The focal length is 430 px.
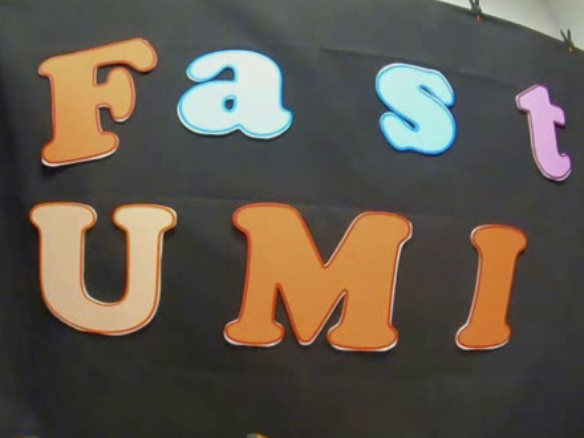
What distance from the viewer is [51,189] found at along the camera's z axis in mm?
810

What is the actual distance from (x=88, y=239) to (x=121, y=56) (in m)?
0.48

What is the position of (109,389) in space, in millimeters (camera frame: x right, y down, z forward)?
(-385, 431, 801)

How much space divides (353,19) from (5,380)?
4.327 feet

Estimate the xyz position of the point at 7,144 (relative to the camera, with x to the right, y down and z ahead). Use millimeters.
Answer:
(-638, -225, 814)

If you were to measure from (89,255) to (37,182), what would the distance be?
0.23 m

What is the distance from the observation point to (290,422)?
82.5 cm

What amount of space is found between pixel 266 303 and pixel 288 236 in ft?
0.51

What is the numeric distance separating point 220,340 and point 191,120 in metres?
0.52

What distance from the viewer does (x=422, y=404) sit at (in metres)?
0.86

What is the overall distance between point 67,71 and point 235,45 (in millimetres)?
390

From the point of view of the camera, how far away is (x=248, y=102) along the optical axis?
869mm

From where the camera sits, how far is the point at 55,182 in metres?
0.81

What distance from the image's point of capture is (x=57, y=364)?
0.80 metres

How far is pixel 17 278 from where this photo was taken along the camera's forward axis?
0.81m

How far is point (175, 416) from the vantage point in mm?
808

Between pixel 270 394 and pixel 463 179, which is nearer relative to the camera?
pixel 270 394

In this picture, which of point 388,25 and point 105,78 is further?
point 388,25

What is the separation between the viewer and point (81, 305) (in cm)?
80.7

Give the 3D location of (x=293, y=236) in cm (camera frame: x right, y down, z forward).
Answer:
(0.5, 4.0, 84.8)
